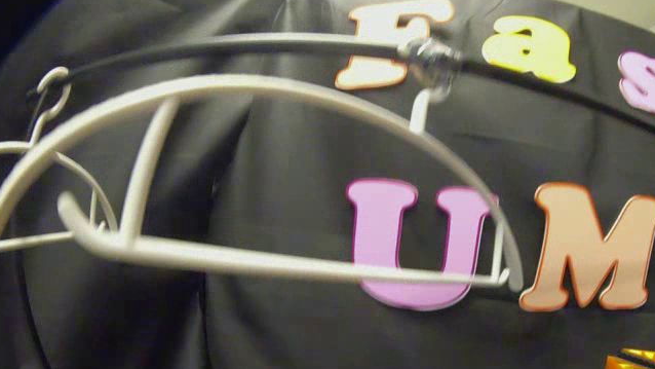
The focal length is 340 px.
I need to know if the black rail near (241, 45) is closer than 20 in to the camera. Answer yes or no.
Yes
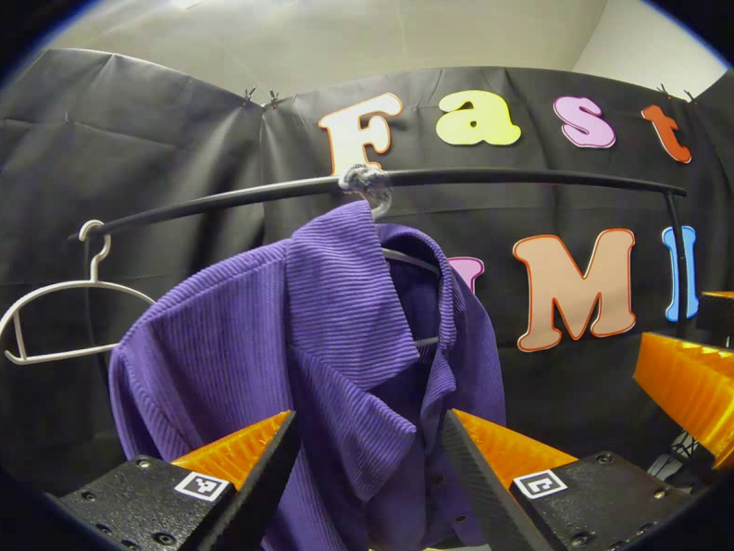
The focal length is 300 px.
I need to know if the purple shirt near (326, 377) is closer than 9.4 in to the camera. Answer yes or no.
Yes
